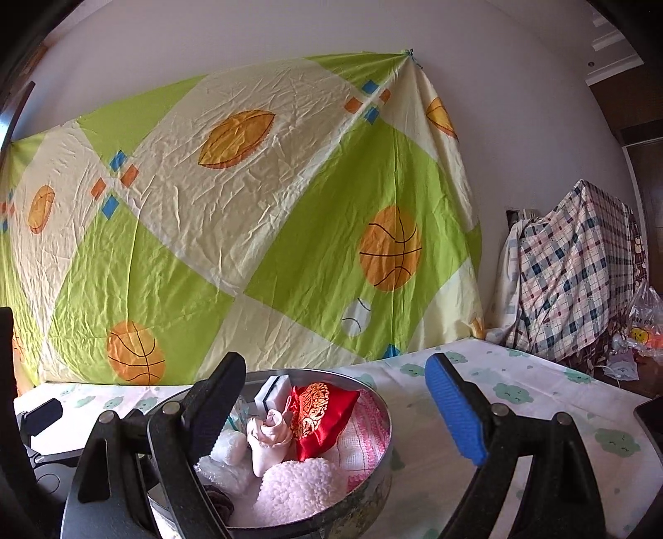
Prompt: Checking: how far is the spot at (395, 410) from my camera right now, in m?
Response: The camera is 0.307 metres from the spot at (395, 410).

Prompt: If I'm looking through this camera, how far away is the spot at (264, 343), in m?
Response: 0.455 metres or so.

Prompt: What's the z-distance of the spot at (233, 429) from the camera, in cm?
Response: The depth is 21.4 centimetres.

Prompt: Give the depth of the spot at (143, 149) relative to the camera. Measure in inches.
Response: Its depth is about 13.4 inches.

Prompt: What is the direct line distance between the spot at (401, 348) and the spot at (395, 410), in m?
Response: Looks like 0.203 metres.

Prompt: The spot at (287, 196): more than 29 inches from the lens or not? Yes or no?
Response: no

